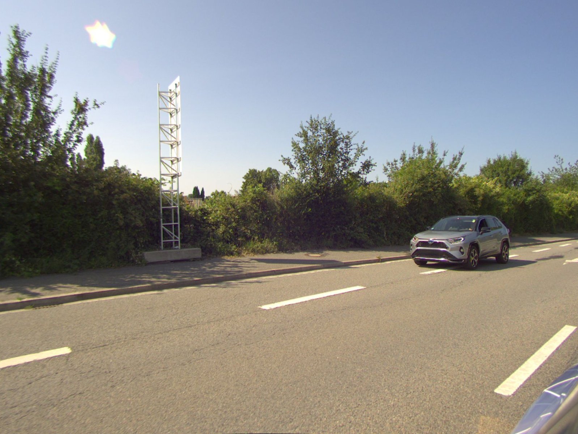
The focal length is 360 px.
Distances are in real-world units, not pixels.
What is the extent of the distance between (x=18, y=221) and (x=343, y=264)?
9.30 metres

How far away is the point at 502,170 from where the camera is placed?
32.0m

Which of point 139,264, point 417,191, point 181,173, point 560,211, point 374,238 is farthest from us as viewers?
point 560,211

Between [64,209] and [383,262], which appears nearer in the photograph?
[64,209]

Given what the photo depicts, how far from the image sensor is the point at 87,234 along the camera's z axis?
9600mm

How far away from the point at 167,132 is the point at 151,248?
11.5 feet

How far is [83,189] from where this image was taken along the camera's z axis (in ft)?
31.0

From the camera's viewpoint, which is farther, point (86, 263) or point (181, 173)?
point (181, 173)

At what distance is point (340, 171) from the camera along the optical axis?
16.7m

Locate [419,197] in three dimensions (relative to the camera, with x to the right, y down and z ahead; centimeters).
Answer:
(690, -100, 1950)

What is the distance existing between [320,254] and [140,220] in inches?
251

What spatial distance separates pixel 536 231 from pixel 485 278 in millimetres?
27632

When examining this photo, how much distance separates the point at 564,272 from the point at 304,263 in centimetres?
720

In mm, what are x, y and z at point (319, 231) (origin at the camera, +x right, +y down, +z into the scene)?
(1303, 598, 15881)

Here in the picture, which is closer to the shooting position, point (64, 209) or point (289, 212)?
point (64, 209)

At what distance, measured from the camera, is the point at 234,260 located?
11.3 m

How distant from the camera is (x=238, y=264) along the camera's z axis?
10.7 metres

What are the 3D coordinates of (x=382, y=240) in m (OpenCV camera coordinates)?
(4.53, 1.10, 17.70)

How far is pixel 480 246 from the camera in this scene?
38.3ft

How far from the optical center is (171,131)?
11.2 m

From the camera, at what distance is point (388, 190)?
19.4 meters

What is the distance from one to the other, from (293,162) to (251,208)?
3.04m

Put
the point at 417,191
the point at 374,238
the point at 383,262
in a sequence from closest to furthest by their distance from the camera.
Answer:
the point at 383,262, the point at 374,238, the point at 417,191
